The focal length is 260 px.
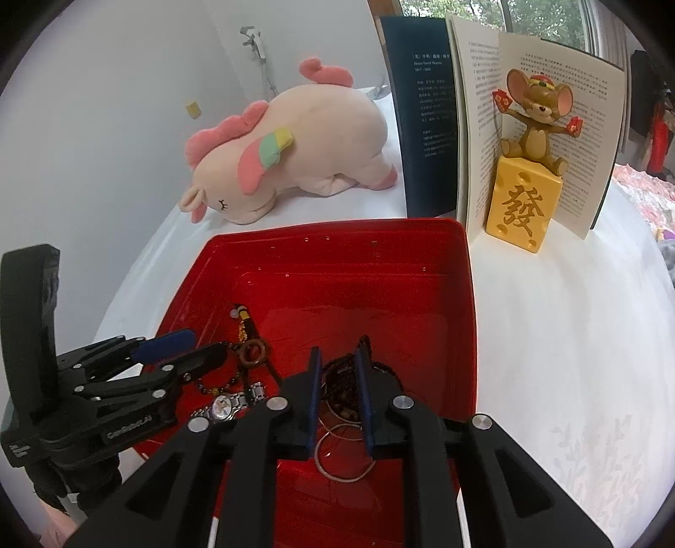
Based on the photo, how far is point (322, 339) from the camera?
0.735ft

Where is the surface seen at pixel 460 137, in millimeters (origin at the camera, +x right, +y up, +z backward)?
(89, 107, -147)

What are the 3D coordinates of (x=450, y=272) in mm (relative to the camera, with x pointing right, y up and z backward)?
(93, 13, -199)

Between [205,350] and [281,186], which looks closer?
[205,350]

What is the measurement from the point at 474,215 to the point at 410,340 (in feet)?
0.428

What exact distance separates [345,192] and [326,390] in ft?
0.869

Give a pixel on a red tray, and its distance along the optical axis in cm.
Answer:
(338,236), 21.8 cm

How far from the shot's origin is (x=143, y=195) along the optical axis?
3.001 ft

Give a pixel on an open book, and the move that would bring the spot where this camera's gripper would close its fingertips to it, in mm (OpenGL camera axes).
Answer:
(498, 127), offset (144, 181, -37)

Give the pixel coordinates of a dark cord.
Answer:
(253,353)

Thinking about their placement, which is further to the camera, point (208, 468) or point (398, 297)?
point (398, 297)

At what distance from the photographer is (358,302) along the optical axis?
0.773ft

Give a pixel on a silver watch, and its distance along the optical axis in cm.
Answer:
[222,407], 19.9 cm

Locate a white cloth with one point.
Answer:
(570,337)

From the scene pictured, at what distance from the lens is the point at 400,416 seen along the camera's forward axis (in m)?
0.071

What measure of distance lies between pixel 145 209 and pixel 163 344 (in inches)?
46.00

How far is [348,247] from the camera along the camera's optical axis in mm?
225

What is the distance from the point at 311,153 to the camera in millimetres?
273

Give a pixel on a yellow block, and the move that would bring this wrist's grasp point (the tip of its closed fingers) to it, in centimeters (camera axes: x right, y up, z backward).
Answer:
(525, 186), offset (16.7, 12.7, -4.3)

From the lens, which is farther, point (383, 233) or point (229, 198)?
point (229, 198)

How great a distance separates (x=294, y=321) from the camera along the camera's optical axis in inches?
9.62

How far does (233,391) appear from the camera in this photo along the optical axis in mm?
212

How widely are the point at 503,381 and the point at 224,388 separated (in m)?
0.240
